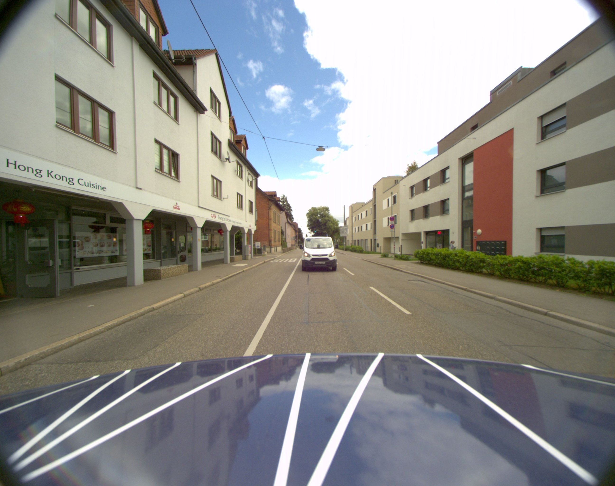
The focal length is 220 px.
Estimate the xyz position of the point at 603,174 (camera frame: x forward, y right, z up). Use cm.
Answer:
(880, 1204, 288)

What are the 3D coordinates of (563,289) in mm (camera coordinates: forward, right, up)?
(6656, 7850, -1362)

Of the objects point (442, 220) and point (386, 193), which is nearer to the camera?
point (442, 220)

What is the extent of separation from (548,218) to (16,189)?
63.9ft

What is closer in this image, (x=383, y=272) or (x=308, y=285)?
(x=308, y=285)

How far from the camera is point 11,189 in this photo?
189 inches

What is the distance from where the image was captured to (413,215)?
84.0ft

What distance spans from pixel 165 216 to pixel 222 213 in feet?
17.5

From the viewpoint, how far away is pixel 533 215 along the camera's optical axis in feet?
38.0

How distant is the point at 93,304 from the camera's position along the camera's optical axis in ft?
19.9

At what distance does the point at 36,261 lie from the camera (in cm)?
719

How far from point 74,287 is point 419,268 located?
1679 centimetres

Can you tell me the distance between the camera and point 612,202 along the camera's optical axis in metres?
8.56

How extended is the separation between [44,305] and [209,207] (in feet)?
27.0

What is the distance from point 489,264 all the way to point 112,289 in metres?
15.1

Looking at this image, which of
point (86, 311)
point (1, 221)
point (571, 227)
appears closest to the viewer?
point (86, 311)

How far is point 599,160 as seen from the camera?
8.92m

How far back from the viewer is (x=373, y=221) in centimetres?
4061

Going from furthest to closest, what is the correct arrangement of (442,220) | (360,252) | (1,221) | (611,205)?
(360,252) → (442,220) → (611,205) → (1,221)

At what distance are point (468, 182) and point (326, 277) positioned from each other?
15065 mm

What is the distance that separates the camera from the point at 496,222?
13907mm

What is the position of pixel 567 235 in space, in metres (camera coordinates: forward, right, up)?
(10.04, 12.04, 0.44)

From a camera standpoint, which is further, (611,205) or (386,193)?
(386,193)
